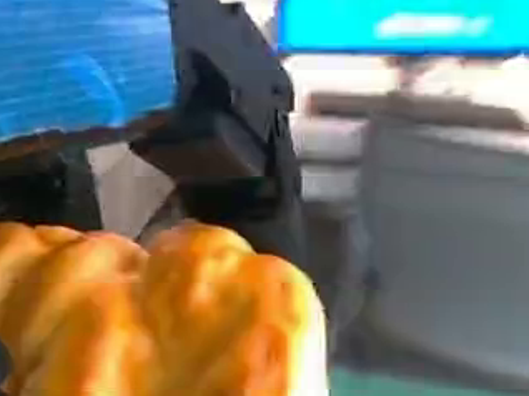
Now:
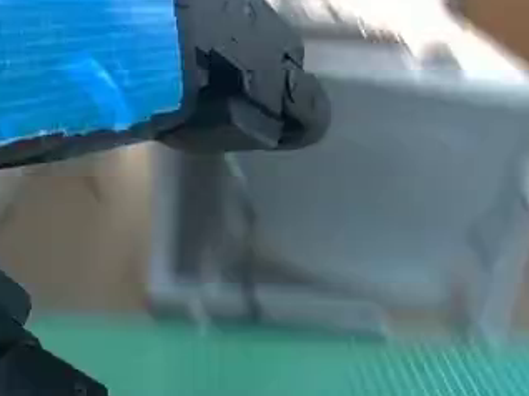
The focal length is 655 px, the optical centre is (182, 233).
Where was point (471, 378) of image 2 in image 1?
out of view
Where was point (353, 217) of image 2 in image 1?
[479, 293]
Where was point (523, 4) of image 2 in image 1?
out of view
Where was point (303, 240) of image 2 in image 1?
[424, 316]
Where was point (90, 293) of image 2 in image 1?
hidden
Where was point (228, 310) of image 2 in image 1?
hidden
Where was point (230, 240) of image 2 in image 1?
[346, 313]
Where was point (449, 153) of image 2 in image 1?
out of view
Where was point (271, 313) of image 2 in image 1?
hidden
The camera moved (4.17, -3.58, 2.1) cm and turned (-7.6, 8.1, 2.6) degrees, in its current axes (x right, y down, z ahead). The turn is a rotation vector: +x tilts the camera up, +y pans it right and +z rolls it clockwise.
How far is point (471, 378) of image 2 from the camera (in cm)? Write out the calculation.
In image 1: out of view, so can't triangulate
Estimated depth ≈ 49.3 cm
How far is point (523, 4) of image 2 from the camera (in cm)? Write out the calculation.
In image 1: out of view, so can't triangulate
Estimated depth ≈ 341.1 cm
